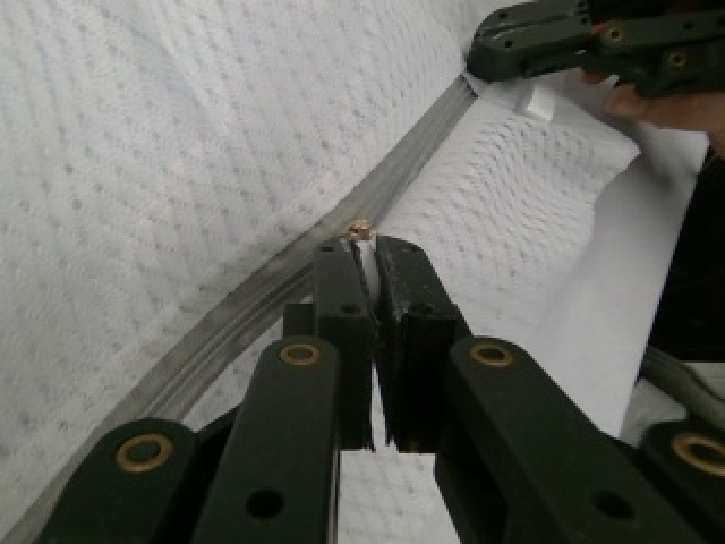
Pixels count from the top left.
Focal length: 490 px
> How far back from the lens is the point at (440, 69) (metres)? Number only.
0.192
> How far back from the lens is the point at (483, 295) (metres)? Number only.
0.172
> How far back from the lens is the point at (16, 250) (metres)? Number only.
0.094
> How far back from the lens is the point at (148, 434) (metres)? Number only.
0.058
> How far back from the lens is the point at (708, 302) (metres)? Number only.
0.448
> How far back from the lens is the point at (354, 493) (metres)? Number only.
0.127
